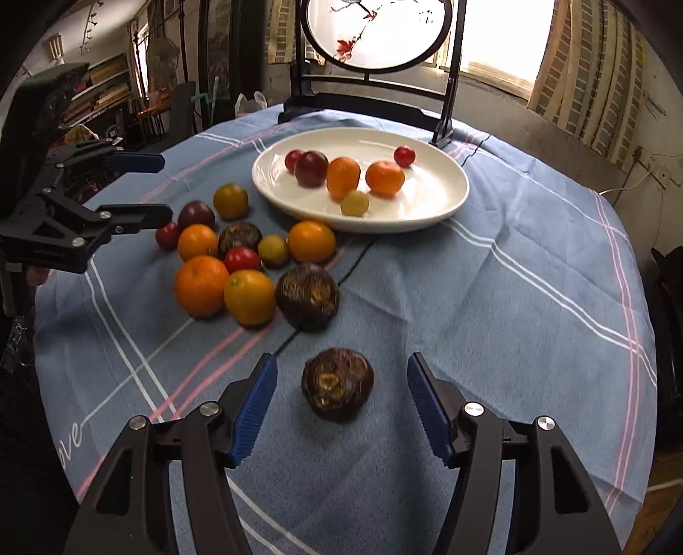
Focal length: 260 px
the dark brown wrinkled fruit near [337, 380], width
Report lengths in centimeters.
About 3.9 cm across.
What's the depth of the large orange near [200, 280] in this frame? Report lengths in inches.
The large orange near [200, 280] sits about 6.3 in away.
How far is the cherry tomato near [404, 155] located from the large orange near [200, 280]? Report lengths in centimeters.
Estimated: 29.2 cm.
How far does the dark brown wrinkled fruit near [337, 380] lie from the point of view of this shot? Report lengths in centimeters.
Approximately 13.7 cm.
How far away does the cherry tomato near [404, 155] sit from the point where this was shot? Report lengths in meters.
0.312 m.
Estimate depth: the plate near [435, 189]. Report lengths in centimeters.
Around 28.8 cm.
